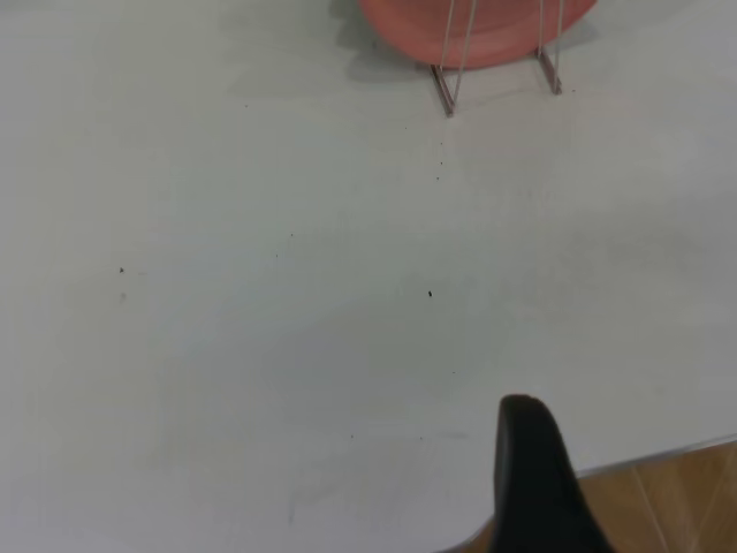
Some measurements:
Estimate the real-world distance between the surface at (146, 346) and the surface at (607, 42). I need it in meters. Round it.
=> approximately 0.42 m
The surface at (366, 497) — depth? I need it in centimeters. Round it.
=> approximately 41 cm
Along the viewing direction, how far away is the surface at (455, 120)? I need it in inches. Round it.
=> approximately 21 in
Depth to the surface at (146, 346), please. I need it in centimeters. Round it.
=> approximately 46 cm
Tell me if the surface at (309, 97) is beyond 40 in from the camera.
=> no
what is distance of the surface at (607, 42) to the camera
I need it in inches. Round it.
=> approximately 22 in
